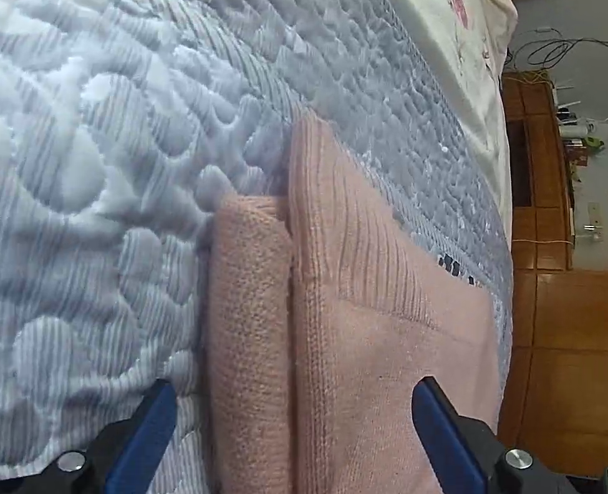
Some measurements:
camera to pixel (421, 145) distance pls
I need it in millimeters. 361
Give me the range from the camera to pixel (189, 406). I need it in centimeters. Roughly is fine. 12
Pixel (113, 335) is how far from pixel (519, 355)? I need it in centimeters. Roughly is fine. 187
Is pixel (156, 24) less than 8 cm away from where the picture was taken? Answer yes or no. no
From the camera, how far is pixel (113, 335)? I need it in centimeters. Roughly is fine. 10
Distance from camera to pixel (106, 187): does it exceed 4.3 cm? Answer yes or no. yes
